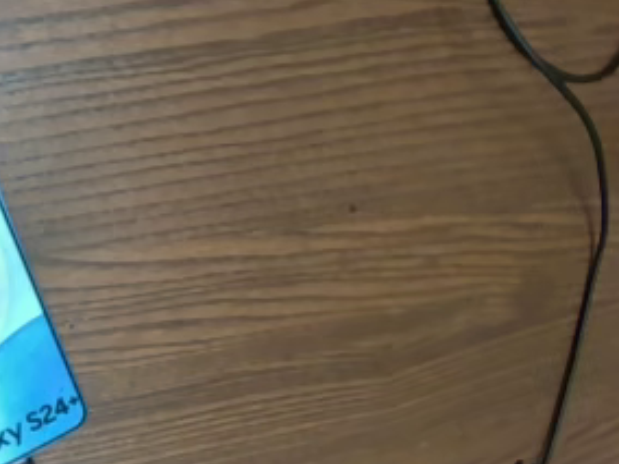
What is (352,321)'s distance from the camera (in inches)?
16.11

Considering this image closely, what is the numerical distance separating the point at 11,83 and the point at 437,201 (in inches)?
10.02

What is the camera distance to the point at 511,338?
0.490 m

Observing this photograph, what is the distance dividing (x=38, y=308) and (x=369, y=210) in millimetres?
195

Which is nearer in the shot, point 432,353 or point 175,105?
point 175,105

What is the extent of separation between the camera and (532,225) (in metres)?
0.492

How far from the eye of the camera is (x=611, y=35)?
0.521 metres

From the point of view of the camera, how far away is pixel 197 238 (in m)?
0.347

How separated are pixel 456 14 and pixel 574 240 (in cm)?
18.1

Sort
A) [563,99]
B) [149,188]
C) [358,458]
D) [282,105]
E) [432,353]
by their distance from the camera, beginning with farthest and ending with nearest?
1. [563,99]
2. [432,353]
3. [358,458]
4. [282,105]
5. [149,188]

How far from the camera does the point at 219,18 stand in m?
0.345

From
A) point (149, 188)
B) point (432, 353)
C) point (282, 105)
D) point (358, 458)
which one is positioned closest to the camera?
point (149, 188)

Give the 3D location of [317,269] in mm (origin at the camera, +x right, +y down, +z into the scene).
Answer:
(3, 20, 392)

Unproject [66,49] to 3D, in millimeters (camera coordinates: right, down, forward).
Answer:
(-107, -81, 302)

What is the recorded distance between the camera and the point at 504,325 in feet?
1.589

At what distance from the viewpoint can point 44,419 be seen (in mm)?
299

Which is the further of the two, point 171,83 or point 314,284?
point 314,284

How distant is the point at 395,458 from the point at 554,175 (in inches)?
8.39

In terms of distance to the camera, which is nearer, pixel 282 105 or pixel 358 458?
pixel 282 105

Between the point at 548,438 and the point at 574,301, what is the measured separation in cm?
9.7

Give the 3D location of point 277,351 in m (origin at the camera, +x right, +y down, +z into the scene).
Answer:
(-0.018, 0.064, 0.381)

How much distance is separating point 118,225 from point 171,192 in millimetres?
31

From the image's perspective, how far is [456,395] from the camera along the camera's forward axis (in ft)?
1.524
